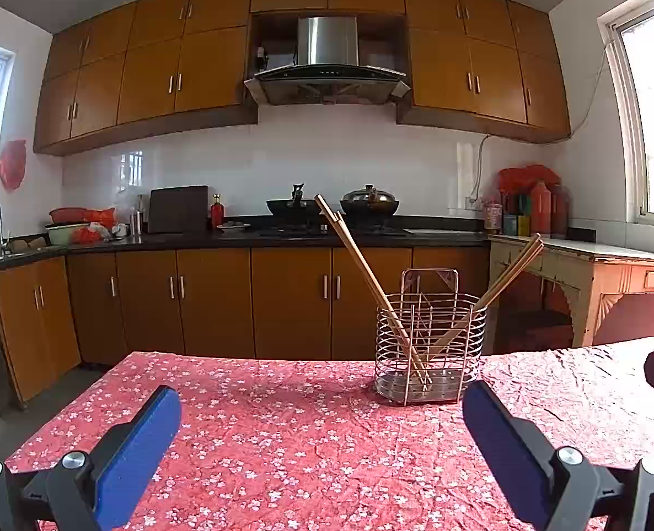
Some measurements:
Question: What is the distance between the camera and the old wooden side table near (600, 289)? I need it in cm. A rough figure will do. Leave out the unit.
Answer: 76

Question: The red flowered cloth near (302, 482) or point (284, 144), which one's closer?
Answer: red flowered cloth near (302, 482)

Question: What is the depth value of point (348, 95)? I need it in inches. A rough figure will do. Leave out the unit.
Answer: 72

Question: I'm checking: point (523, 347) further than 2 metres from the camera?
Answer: no

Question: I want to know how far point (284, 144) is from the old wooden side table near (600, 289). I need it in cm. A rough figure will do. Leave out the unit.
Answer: 181

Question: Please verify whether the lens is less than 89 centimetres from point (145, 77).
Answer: no

